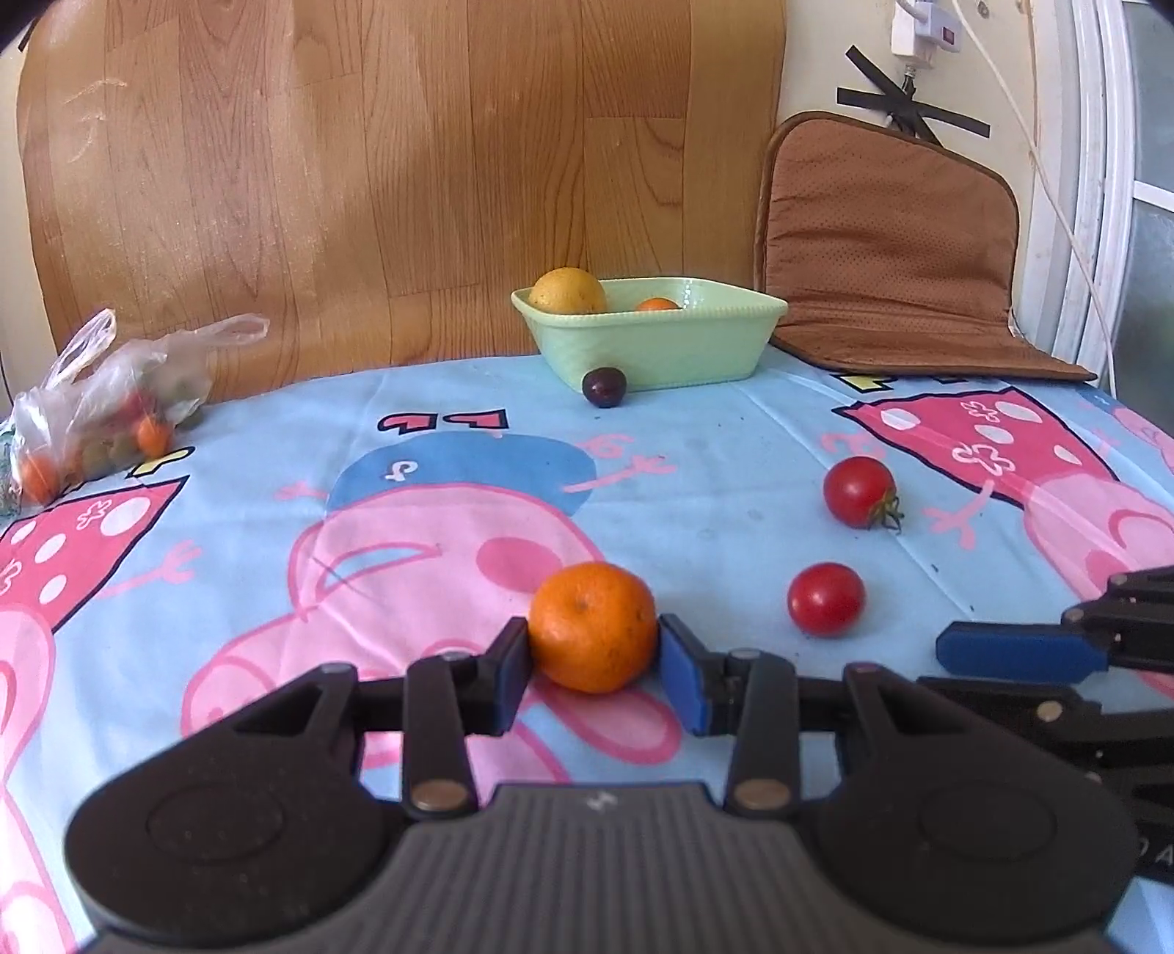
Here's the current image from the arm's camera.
I'm about to grab the small orange. How wide is it?
Approx. 0.034 meters.
how far apart the pale green bowl at (661, 353) and the dark plum at (604, 386)
Approx. 0.044 meters.
For the pale green bowl and the cartoon tablecloth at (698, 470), which is farther from the camera?
The pale green bowl.
Which is closest to the camera between the dark plum and the small orange?
The small orange.
What depth would a depth sensor at the camera report for the brown cushion?
Approx. 0.447 meters.
